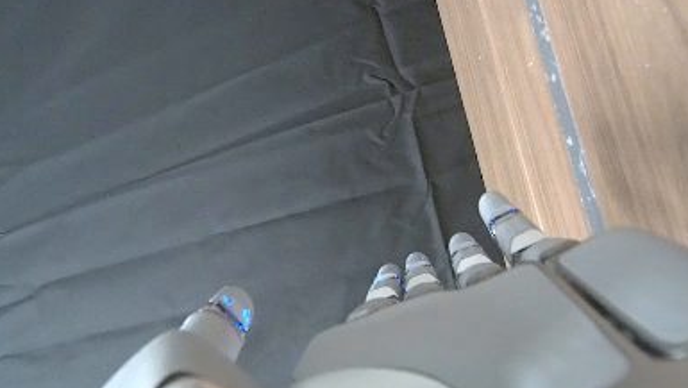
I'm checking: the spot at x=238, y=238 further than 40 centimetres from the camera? Yes.
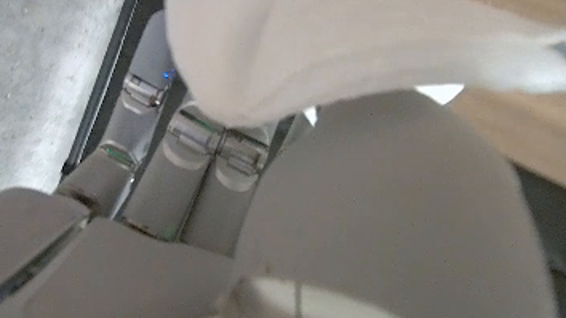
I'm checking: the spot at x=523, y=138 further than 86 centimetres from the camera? No.
